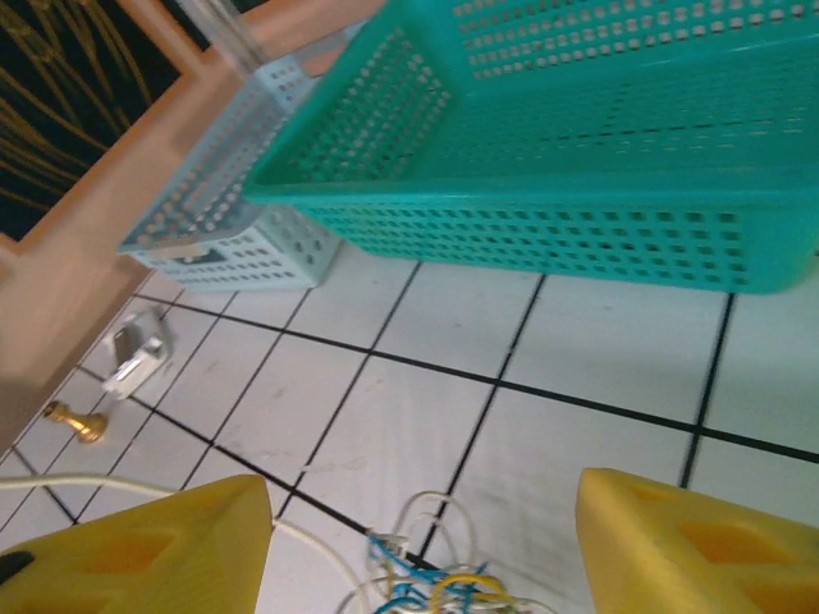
Question: Turned upside down by a half turn, would the image show the teal basket at (612, 140) in its right half?
a. no
b. yes
Answer: a

Question: Would a small pan to the left move the light blue basket at (211, 239) closer to the edge of the picture?
a. yes
b. no
Answer: b

Question: Someone facing the camera is told to glance toward the teal basket at (612, 140). With 12 o'clock straight ahead, should they glance nearer 3 o'clock or 9 o'clock?
a. 3 o'clock
b. 9 o'clock
Answer: b

